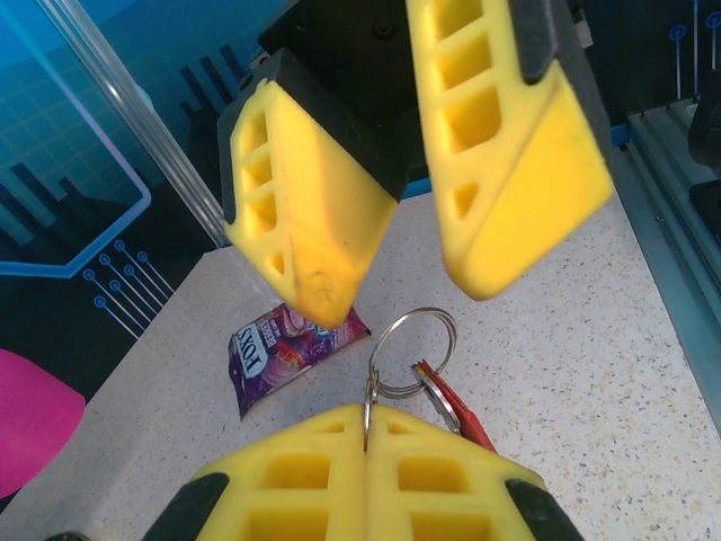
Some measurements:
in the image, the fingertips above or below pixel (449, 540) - Above
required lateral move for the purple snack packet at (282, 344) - Left
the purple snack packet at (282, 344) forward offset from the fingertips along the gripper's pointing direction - 320 mm
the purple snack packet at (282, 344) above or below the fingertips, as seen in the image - Above
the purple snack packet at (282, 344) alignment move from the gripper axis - Left 92 mm, down 216 mm
